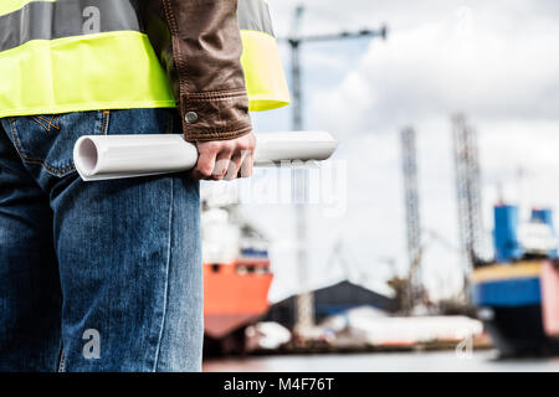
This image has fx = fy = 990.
| Euclidean the jeans back pocket at (54,138)–the jacket cuff at (215,115) | 0.9 feet |
| estimated depth of the jeans back pocket | 5.4 feet |
| camera depth of the rolled blueprint | 5.3 feet |
| 3D distance between the rolled blueprint at (185,154) and the point at (181,34) | 0.6 feet |
